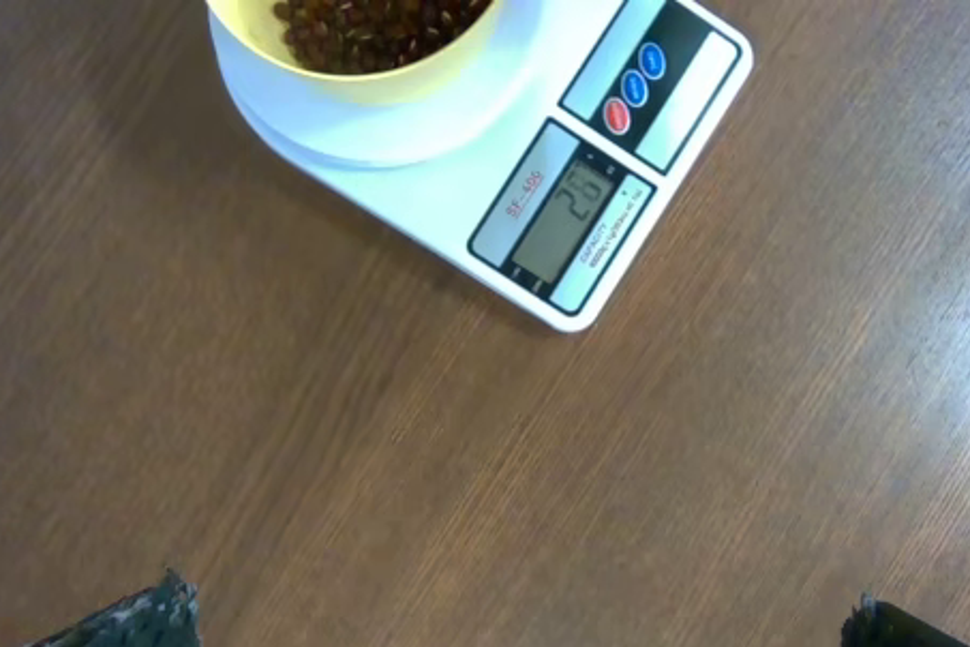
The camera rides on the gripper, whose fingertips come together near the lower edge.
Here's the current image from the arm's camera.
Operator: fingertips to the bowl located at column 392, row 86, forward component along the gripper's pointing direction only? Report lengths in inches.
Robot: Around 7.8 in forward.
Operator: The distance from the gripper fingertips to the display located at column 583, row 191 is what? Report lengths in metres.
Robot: I estimate 0.233 m.
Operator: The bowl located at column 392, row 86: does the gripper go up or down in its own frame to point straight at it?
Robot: It's up.
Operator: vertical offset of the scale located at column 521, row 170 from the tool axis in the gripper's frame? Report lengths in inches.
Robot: Go 1.0 in up.
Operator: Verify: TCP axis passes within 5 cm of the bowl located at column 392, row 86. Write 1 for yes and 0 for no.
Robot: 0
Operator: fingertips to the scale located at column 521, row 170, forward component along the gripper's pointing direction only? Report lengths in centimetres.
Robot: Around 23.3 cm forward.
